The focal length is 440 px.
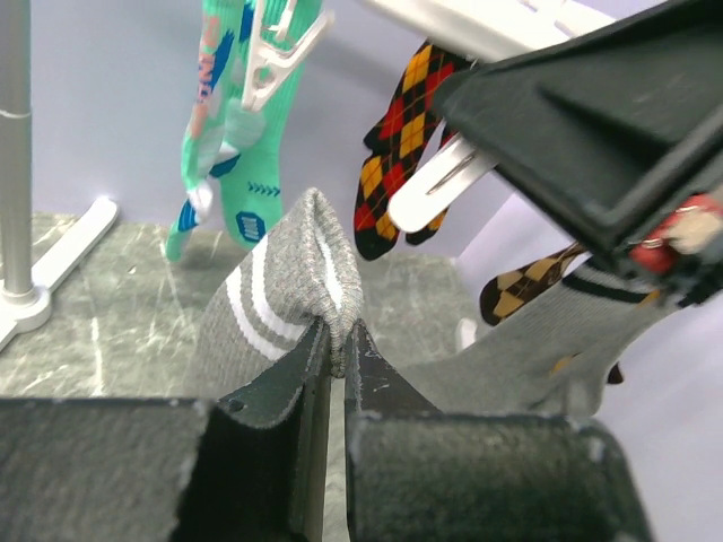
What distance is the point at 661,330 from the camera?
617 mm

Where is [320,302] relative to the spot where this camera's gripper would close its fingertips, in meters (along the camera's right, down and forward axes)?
(-0.007, -0.009, -0.009)

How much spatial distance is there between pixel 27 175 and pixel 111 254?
0.740 feet

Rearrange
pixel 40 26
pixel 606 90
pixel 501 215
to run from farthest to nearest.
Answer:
1. pixel 501 215
2. pixel 40 26
3. pixel 606 90

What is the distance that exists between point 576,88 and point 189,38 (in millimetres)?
481

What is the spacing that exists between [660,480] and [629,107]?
68.5cm

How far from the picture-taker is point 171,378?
1.679 feet

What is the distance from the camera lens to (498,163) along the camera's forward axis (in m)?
0.143

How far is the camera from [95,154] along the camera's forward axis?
0.547m

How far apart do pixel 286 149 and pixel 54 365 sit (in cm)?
38.6

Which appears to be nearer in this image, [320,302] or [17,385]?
[320,302]

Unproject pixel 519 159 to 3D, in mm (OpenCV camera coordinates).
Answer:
(45, -32, 125)

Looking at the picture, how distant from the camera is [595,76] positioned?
12.0 centimetres

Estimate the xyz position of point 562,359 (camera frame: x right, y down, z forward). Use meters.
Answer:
(0.142, 0.060, 0.309)

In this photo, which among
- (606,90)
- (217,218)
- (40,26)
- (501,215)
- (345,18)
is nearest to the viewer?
(606,90)

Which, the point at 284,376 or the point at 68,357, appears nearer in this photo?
the point at 284,376

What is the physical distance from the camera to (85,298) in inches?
20.74

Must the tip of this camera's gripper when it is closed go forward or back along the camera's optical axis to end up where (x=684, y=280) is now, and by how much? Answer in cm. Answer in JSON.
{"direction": "back", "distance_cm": 4.6}

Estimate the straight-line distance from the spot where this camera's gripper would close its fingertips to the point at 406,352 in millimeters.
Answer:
576

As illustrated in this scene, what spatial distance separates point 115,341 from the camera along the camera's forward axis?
1.674 ft

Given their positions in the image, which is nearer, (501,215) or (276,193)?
(276,193)

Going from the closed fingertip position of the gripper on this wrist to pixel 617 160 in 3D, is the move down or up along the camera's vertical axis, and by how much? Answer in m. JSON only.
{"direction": "up", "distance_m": 0.047}

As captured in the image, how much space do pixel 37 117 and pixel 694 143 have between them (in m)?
0.612

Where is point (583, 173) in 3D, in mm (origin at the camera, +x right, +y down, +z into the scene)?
(59, -26, 115)

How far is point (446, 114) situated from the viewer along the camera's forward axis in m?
0.144

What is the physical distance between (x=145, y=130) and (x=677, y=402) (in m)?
0.783

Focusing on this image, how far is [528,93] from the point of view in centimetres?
13.1
